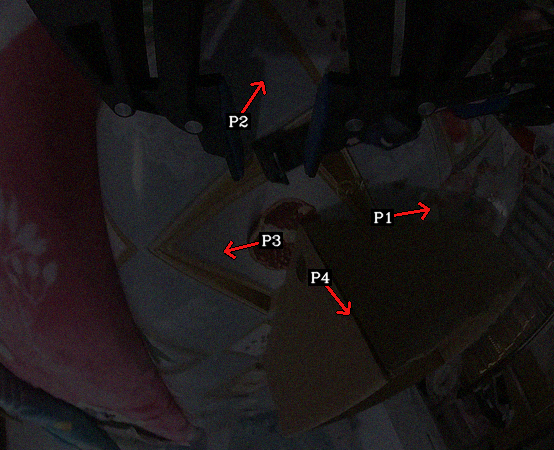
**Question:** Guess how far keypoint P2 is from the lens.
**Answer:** 10.3 cm

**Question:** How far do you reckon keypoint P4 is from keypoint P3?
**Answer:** 8.7 cm

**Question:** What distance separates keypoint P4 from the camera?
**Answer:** 10.2 cm

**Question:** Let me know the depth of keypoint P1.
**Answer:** 19.2 cm

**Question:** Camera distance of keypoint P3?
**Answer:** 15.2 cm

